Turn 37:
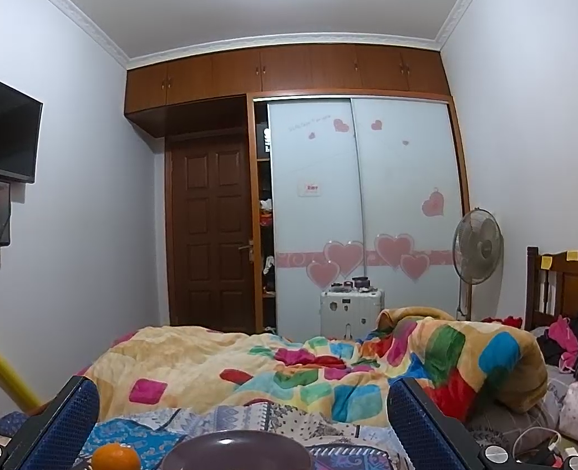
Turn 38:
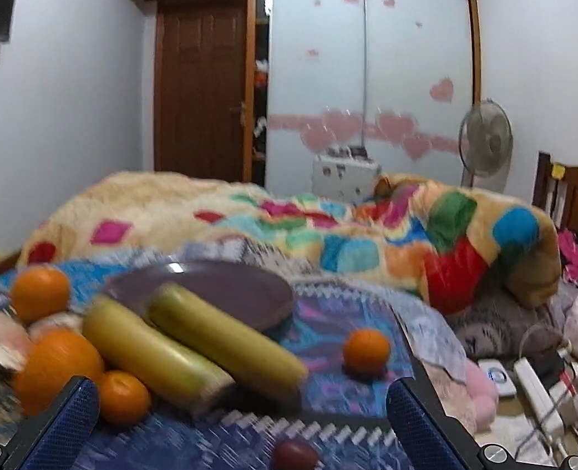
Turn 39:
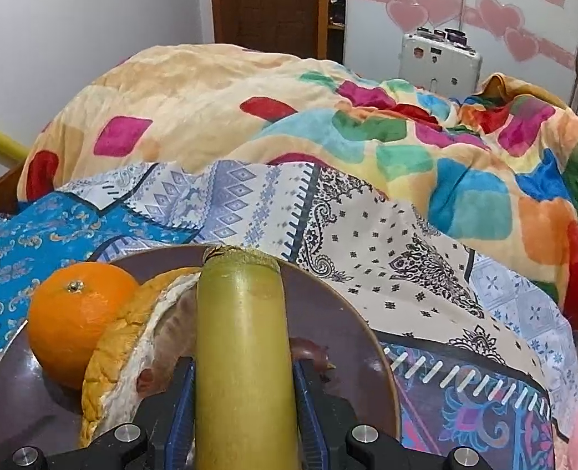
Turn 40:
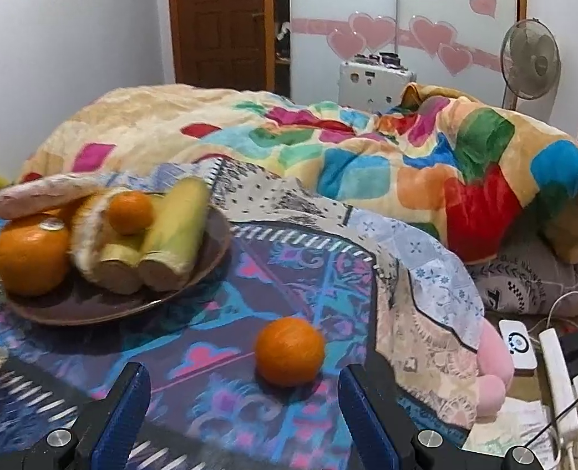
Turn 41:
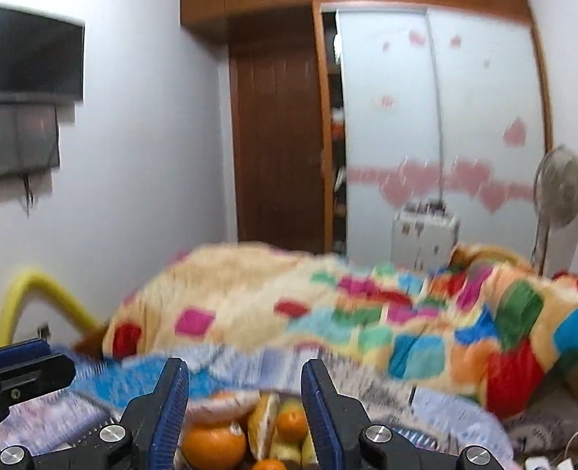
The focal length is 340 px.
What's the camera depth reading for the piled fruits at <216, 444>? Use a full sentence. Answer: From the viewpoint of this photo, the piled fruits at <216, 444> are 0.28 m away.
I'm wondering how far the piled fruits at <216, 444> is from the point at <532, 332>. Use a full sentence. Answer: The point at <532, 332> and the piled fruits at <216, 444> sit about 0.62 m from each other.
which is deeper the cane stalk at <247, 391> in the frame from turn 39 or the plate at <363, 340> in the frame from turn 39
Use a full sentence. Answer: Between the cane stalk at <247, 391> in the frame from turn 39 and the plate at <363, 340> in the frame from turn 39, the object deeper in the scene is the plate.
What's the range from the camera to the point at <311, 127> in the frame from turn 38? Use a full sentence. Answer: By my estimate, the point at <311, 127> in the frame from turn 38 is 2.13 m from the camera.
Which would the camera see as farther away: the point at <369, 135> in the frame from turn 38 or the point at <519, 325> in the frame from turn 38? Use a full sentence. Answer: Looking at the point at <369, 135> in the frame from turn 38 and the point at <519, 325> in the frame from turn 38, the one further back is the point at <369, 135> in the frame from turn 38.
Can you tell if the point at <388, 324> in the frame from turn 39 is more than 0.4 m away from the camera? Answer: no
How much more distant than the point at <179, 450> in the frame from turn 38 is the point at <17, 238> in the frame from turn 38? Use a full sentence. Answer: From the camera, the point at <17, 238> in the frame from turn 38 is more distant than the point at <179, 450> in the frame from turn 38 by 1.13 m.
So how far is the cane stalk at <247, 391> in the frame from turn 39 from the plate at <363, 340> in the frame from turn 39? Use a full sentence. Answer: distance from the cane stalk at <247, 391> in the frame from turn 39 to the plate at <363, 340> in the frame from turn 39 is roughly 0.08 m
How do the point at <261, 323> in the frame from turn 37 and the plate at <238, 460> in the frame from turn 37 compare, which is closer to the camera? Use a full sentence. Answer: Depth-wise, of the point at <261, 323> in the frame from turn 37 and the plate at <238, 460> in the frame from turn 37, the nearer is the plate at <238, 460> in the frame from turn 37.
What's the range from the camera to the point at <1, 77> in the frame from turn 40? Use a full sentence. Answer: In camera coordinates, the point at <1, 77> in the frame from turn 40 has a depth of 1.00 m.
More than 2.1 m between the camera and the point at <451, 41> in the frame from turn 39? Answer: no
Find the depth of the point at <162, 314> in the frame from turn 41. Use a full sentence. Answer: By my estimate, the point at <162, 314> in the frame from turn 41 is 0.82 m from the camera.
